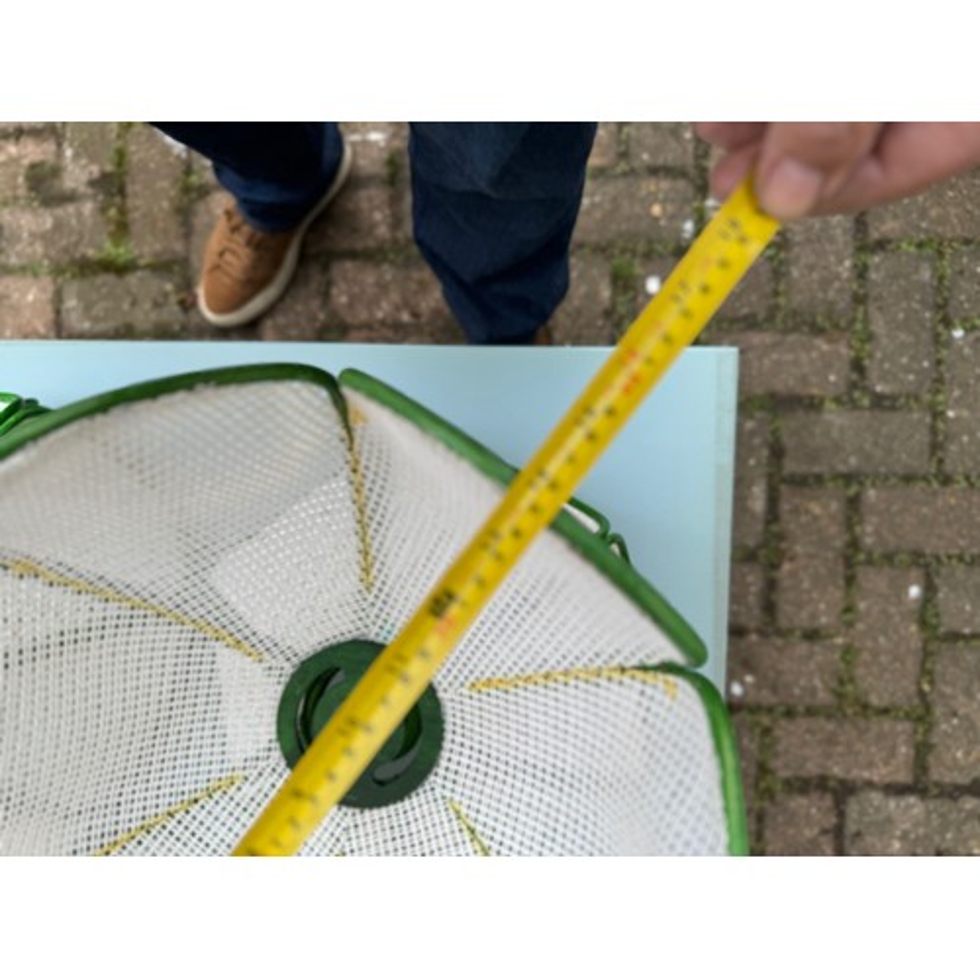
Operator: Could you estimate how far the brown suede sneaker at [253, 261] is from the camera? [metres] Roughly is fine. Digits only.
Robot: 2.1
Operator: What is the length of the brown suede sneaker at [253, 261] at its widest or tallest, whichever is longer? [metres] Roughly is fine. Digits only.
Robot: 0.3
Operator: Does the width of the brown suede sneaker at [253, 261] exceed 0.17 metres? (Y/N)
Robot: N.
